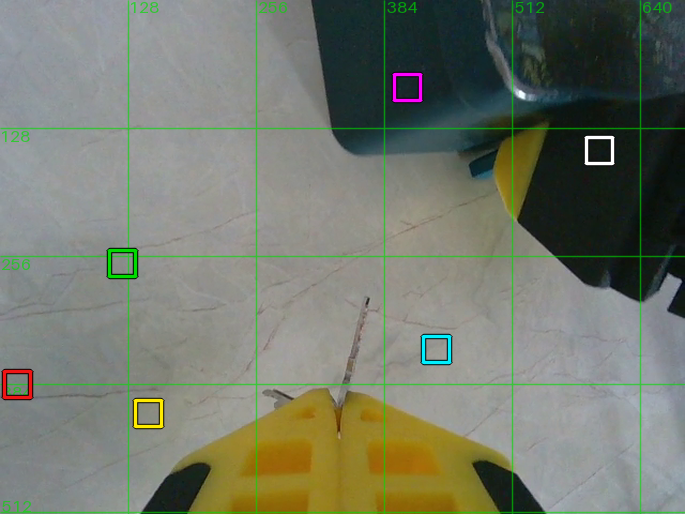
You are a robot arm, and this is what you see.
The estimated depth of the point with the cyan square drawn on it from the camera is 18.3 cm.
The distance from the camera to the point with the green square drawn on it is 12.0 cm.
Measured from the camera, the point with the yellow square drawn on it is 12.2 cm away.
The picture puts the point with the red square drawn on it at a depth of 10.6 cm.
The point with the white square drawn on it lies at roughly 12.8 cm from the camera.
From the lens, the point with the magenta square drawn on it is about 12.2 cm away.
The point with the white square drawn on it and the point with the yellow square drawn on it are 15.7 cm apart.
